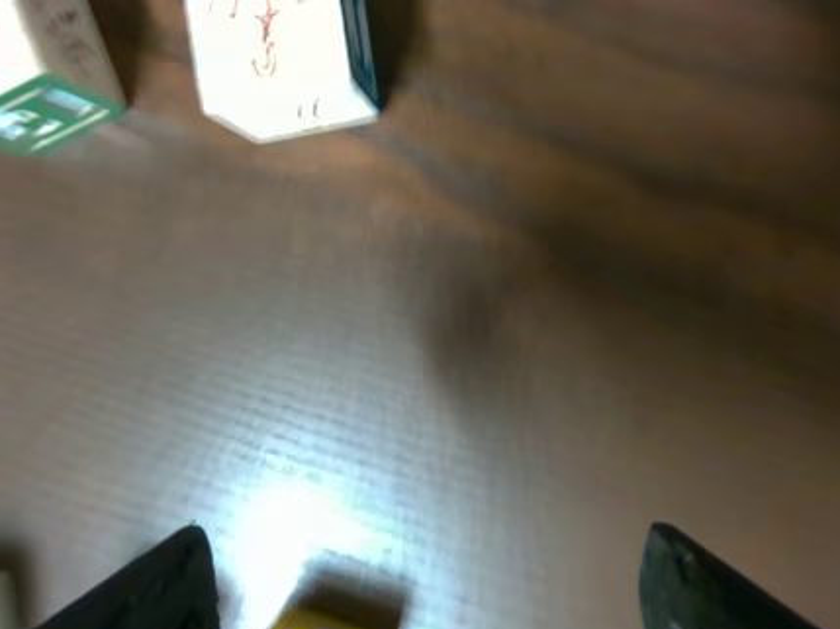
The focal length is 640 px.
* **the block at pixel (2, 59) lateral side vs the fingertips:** left
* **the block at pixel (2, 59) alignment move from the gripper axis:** left 84 mm; up 72 mm
